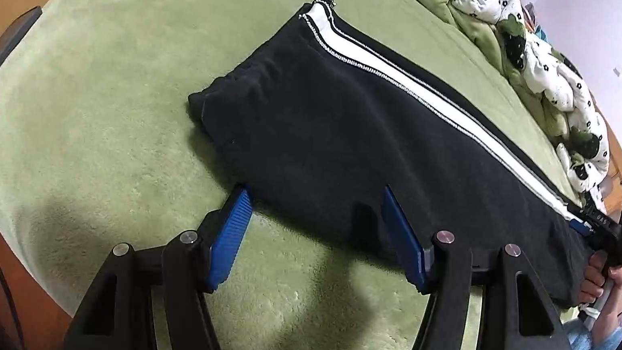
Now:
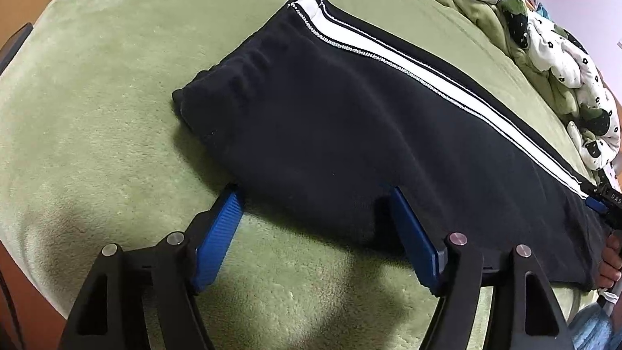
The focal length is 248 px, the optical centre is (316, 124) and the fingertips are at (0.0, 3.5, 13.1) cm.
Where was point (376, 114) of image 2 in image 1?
[377, 127]
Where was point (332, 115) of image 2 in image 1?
[338, 128]
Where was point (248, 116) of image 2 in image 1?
[260, 123]
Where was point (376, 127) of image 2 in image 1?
[377, 141]
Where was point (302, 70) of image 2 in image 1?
[311, 82]
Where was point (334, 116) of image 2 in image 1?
[340, 129]
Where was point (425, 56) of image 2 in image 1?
[423, 74]
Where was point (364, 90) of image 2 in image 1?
[367, 105]
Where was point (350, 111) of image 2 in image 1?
[354, 125]
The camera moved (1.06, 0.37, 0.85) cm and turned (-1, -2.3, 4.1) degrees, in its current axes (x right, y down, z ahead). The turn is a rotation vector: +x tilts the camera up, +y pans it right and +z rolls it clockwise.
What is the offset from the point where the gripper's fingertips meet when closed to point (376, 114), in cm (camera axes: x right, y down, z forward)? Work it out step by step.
Same point in image 1: (377, 127)
Lens distortion: small
With the camera's turn undone = (377, 127) rotated by (1, 2.3, -4.1) degrees = (388, 118)
Disparity in x = 388 - 376 = 12 px
Pixels from centre = 388 - 316 = 72 px
Depth = (focal length · move right - pixels from centre · move ahead) / disparity = (248 · 1.06 - 72 · 0.85) / 12 = (262.88 - 61.2) / 12 = 201.68 / 12 = 16.8 cm
Right of the camera = (x - centre x) · depth / focal length = (376 - 316) · 16.8 / 248 = 4.1 cm
Down from the camera = (y - centre y) · depth / focal length = (114 - 124) · 16.8 / 248 = -0.7 cm
From the fingertips = (right, down, depth) - fingertips = (4.1, -0.7, 16.8) - (0.0, 3.5, 13.1) = (4.1, -4.2, 3.7) cm
Between the fingers? no
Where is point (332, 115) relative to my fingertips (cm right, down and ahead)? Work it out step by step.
Same point in image 1: (338, 128)
Lens distortion: small
With the camera's turn undone = (338, 128) rotated by (1, 2.3, -4.1) degrees = (348, 122)
Disparity in x = 348 - 332 = 16 px
Pixels from centre = 348 - 316 = 32 px
Depth = (focal length · move right - pixels from centre · move ahead) / disparity = (248 · 1.06 - 32 · 0.85) / 16 = (262.88 - 27.2) / 16 = 235.68 / 16 = 14.7 cm
Right of the camera = (x - centre x) · depth / focal length = (332 - 316) · 14.7 / 248 = 0.9 cm
Down from the camera = (y - centre y) · depth / focal length = (115 - 124) · 14.7 / 248 = -0.5 cm
From the fingertips = (right, down, depth) - fingertips = (0.9, -0.5, 14.7) - (0.0, 3.5, 13.1) = (0.9, -4.0, 1.6) cm
Between the fingers? no
